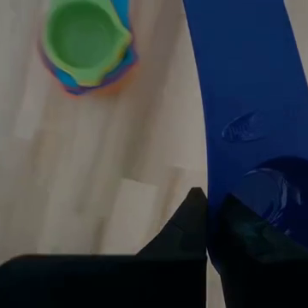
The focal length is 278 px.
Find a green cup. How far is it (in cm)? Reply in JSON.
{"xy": [86, 38], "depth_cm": 23.7}
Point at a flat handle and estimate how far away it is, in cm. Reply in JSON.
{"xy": [243, 86], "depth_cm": 10.8}
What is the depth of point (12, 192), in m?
0.29
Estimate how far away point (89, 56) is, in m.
0.24
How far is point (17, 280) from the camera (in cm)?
3.5
